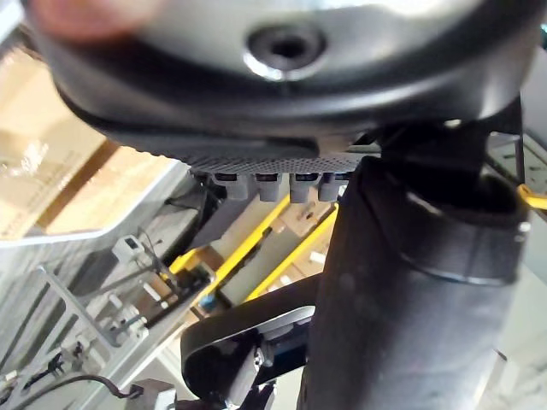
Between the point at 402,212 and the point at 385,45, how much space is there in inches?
1.11

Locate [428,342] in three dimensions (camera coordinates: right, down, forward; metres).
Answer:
(0.029, 0.025, 0.051)

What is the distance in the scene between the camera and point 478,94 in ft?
0.145

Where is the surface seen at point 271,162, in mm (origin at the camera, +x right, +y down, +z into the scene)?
(-5, -18, 83)

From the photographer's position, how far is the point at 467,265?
0.045m

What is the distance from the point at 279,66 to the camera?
1.61 inches

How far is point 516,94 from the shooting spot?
1.94 inches

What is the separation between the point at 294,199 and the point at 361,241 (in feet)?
0.319

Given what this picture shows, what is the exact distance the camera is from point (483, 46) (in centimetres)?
3.7

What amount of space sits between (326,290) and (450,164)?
0.141 feet

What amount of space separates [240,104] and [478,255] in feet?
0.163

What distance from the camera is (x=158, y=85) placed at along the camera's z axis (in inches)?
1.69

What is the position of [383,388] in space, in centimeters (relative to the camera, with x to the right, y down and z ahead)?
(2.3, 3.9, 5.9)

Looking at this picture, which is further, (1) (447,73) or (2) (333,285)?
(2) (333,285)

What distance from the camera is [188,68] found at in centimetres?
4.1

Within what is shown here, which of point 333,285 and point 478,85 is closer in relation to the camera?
point 478,85

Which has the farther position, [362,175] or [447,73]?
[362,175]

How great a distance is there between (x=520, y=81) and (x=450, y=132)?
1.3cm

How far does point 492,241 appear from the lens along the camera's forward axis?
45mm

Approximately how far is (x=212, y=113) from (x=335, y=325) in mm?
57

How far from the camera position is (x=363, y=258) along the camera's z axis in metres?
0.057
